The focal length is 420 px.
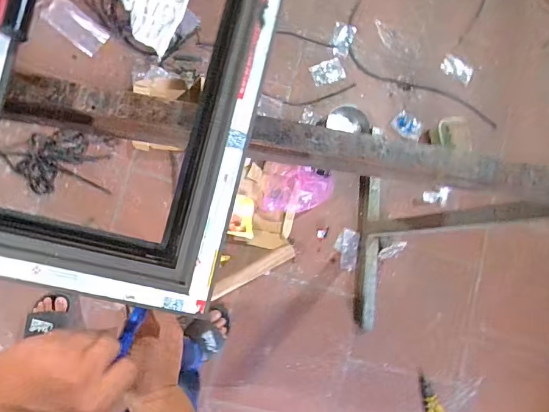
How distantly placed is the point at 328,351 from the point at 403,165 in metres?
0.980

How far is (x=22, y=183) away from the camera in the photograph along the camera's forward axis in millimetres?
1147

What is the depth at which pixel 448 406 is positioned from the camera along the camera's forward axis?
1.404 metres

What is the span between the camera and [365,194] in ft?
4.416

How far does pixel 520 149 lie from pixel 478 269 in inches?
16.48

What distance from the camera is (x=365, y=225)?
1319 millimetres

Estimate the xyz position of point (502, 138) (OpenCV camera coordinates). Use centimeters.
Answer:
(77.2, -23.0, 143.8)

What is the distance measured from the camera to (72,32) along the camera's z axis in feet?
3.953

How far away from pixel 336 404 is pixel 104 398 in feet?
3.883

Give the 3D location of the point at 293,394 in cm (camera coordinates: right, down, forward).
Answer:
(5.9, 59.3, 131.7)

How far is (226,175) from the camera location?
38.3cm

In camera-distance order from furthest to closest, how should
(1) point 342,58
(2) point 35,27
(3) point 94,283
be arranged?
(1) point 342,58 → (2) point 35,27 → (3) point 94,283

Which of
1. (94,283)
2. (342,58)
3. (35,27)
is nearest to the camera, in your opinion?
(94,283)

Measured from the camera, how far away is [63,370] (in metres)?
0.305

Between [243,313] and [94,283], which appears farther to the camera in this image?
[243,313]

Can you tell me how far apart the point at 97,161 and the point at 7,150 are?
0.238m

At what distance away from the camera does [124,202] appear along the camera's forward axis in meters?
1.185

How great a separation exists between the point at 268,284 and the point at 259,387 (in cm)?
31.9

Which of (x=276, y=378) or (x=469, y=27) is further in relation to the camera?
(x=469, y=27)

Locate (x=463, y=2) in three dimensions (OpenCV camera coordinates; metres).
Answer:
(0.658, -0.708, 1.469)

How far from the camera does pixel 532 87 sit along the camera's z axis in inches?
55.46

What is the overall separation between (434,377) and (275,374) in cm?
55.0
